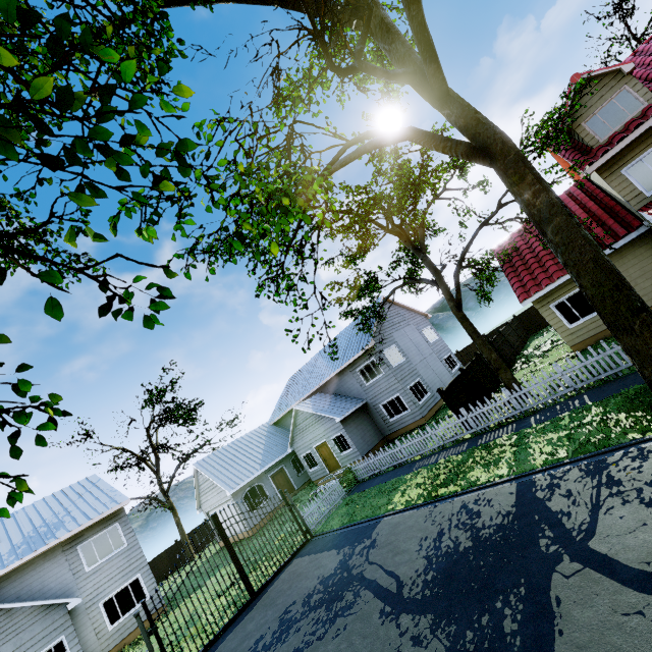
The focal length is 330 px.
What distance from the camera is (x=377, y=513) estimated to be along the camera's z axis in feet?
42.2

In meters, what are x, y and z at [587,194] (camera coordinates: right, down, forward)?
(12.56, -6.34, 15.66)

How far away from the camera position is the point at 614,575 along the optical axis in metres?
4.82

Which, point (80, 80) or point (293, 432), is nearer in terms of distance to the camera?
point (80, 80)

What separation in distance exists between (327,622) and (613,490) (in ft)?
23.8

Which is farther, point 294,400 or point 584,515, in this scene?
point 294,400

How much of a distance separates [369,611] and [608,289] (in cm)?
946

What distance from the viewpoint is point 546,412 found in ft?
37.7

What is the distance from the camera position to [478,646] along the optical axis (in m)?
5.12

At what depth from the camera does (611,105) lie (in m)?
12.4

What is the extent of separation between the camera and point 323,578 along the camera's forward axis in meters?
10.6

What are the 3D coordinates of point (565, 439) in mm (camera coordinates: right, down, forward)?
(6715, 3179, 9125)

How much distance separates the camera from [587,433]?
861cm

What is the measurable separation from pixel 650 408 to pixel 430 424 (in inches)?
512

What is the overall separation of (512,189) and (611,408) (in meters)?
6.63

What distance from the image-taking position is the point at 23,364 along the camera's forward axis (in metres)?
2.39

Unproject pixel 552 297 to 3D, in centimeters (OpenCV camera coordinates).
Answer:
(1079, -133, 1552)

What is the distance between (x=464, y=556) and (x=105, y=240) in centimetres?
895

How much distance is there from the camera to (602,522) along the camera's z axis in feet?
19.2

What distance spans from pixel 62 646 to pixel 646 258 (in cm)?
2875

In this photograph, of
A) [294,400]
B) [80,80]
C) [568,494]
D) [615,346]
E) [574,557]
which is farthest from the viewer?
[294,400]

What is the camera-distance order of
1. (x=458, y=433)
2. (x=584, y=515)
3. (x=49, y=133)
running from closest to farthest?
(x=49, y=133)
(x=584, y=515)
(x=458, y=433)

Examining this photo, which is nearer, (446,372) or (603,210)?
(603,210)
